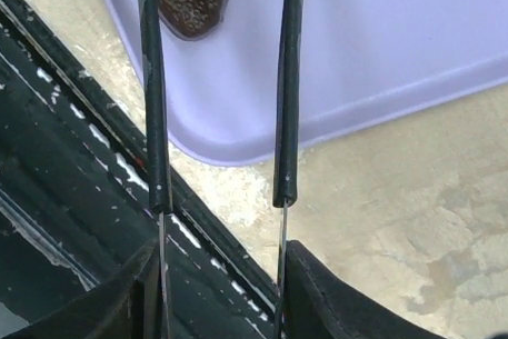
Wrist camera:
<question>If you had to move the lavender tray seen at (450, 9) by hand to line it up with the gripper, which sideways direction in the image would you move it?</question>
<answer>Left.</answer>
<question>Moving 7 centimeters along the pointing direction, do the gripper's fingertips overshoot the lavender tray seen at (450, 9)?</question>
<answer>No.</answer>
